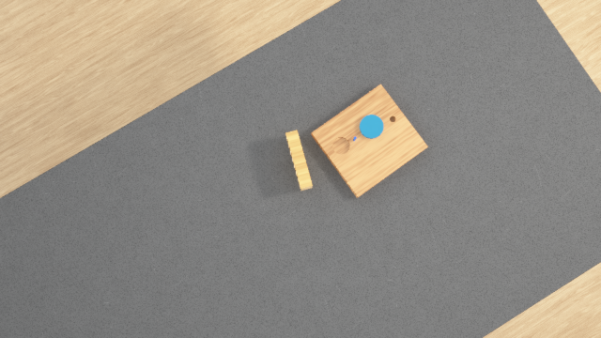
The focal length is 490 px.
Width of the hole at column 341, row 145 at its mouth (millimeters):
34
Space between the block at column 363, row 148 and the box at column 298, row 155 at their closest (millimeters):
26
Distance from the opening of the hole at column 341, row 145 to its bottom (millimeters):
6
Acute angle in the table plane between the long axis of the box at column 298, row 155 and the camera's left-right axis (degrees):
75
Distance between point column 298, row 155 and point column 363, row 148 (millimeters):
133
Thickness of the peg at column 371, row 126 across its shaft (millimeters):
46
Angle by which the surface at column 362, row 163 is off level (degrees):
0
